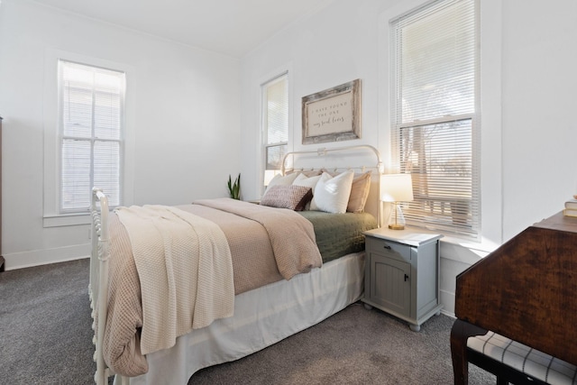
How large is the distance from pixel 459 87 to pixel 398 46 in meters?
0.74

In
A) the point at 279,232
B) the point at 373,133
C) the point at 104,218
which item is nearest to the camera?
the point at 104,218

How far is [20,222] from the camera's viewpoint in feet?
10.5

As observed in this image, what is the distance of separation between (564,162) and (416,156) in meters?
0.95

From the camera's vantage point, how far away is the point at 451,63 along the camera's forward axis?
2.18 meters

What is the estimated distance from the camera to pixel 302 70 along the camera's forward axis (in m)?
3.50

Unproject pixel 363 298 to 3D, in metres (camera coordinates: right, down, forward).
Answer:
(0.64, 0.90, 2.26)

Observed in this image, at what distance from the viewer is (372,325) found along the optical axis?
1991 millimetres

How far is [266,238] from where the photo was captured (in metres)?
1.71

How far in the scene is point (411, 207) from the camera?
8.14 ft

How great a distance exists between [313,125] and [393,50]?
3.87 feet

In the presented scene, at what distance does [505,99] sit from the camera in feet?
6.13

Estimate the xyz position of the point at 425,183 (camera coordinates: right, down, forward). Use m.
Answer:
(1.21, -0.08, 2.35)

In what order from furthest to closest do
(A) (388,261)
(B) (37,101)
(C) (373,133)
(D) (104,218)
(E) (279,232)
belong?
(B) (37,101) → (C) (373,133) → (A) (388,261) → (E) (279,232) → (D) (104,218)

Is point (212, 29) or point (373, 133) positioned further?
point (212, 29)

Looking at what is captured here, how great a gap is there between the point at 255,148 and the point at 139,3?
91.4 inches

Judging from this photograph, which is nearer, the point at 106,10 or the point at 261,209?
the point at 261,209

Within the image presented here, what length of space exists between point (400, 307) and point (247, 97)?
394 centimetres

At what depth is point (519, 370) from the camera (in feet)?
2.75

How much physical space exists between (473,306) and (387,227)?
1.56 m

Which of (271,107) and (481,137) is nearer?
(481,137)

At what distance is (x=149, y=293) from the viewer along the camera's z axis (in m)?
1.19

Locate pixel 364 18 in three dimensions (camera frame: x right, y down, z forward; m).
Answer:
(0.78, -1.78, 2.74)
